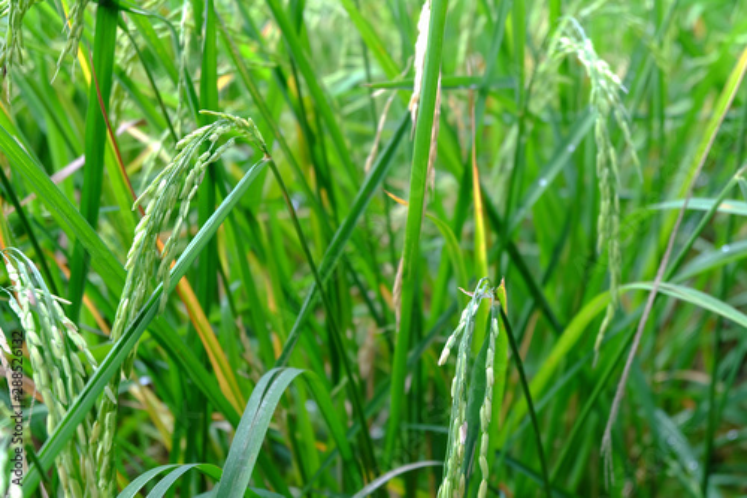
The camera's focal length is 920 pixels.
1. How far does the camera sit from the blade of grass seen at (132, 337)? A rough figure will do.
approximately 43 cm
